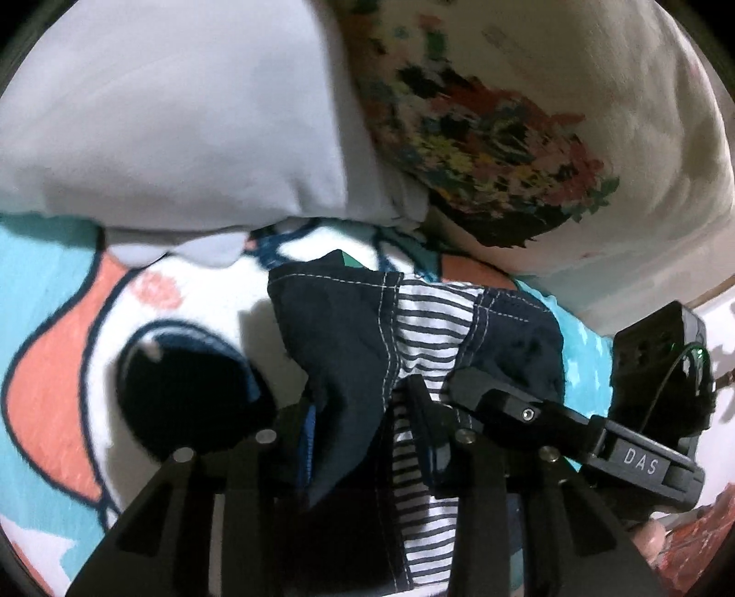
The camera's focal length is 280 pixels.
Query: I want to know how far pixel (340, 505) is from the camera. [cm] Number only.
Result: 8.8
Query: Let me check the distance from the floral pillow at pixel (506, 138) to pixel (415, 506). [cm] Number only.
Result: 17.8
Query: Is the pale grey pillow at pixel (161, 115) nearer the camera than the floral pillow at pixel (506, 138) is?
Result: Yep.
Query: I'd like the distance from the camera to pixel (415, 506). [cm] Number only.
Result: 9.5
